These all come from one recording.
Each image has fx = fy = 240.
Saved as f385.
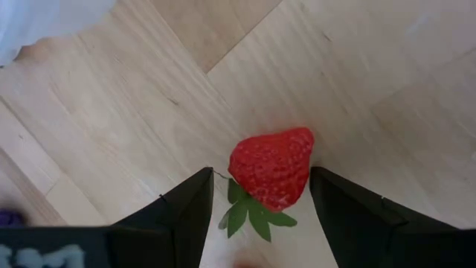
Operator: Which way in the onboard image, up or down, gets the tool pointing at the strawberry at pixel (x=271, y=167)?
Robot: up
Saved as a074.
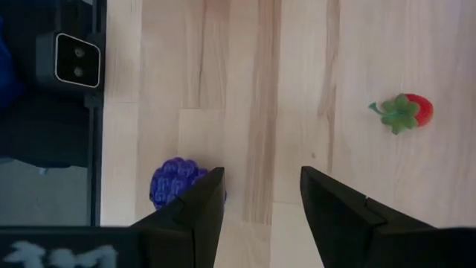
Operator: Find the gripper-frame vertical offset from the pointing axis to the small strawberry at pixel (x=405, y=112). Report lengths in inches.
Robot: 0.5 inches up
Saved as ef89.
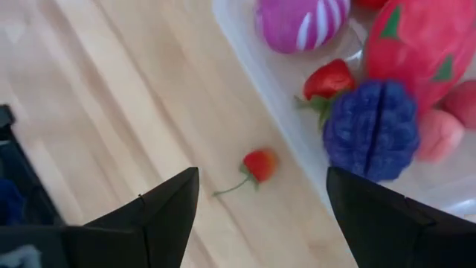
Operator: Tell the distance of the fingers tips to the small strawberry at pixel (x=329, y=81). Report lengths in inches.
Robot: 2.9 inches
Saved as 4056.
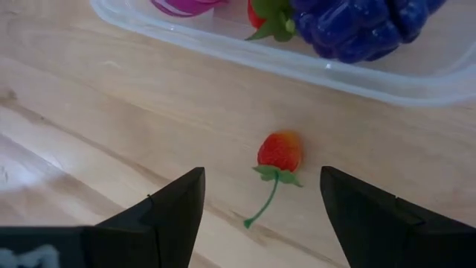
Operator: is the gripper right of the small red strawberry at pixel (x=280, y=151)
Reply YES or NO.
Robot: NO
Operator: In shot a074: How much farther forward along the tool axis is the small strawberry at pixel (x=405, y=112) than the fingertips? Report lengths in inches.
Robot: 2.6 inches
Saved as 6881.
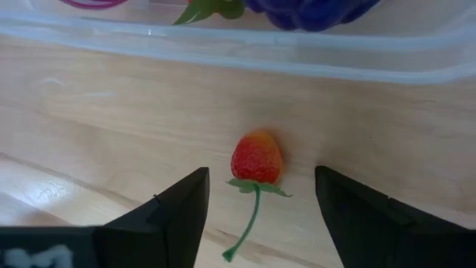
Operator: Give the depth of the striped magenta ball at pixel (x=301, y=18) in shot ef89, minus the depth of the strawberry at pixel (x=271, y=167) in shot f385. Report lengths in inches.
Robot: 1.6 inches
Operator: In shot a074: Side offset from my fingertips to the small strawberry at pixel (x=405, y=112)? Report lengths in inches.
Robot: 4.2 inches to the right
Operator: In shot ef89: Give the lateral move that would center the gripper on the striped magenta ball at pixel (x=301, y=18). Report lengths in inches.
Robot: 0.9 inches to the right
